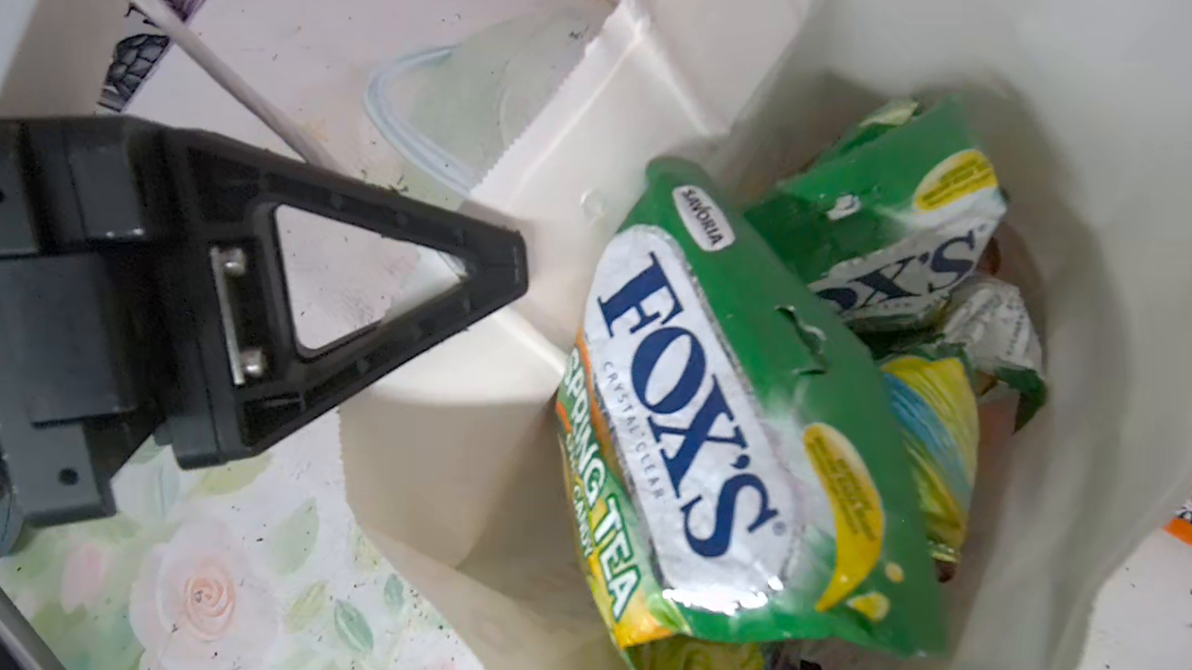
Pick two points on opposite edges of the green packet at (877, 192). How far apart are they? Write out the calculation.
True size ≈ 5.1 cm
Edges: (839, 141), (950, 289)
Size in pixels = √((950 - 839)² + (289 - 141)²) = 185 px
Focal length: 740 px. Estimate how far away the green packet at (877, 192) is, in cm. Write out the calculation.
Distance = focal length · true size / size in pixels = 740 · 5.1 / 185 = 20.4 cm
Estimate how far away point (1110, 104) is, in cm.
18.6
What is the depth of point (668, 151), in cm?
20.8
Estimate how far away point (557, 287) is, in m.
0.209
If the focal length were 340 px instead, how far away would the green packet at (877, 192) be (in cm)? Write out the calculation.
Distance = focal length · true size / size in pixels = 340 · 5.1 / 185 = 9.4 cm
